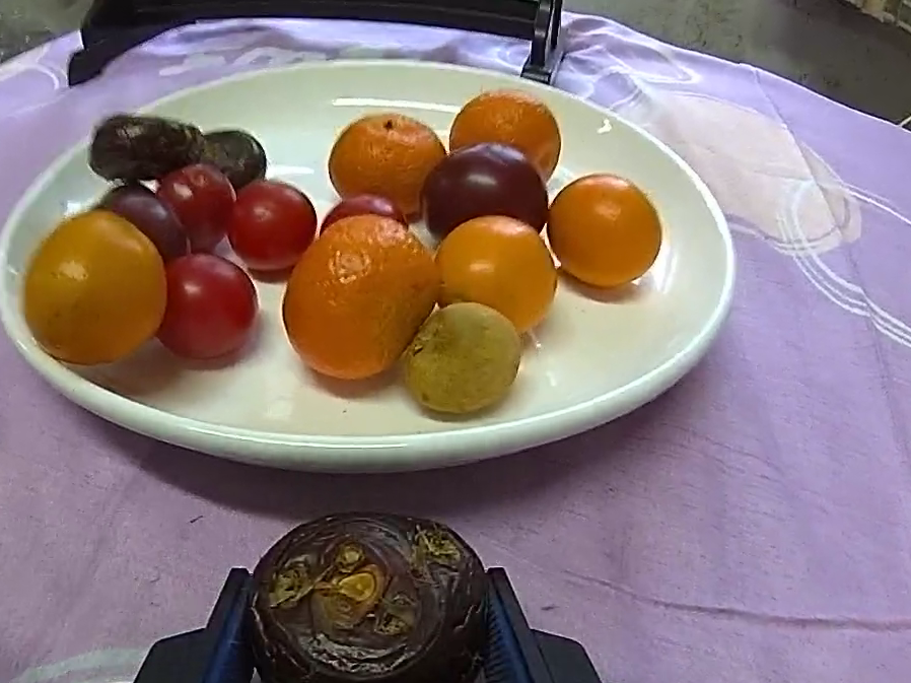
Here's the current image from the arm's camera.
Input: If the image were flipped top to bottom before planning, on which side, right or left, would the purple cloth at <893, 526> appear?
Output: right
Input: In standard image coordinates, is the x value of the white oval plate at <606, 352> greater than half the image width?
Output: yes
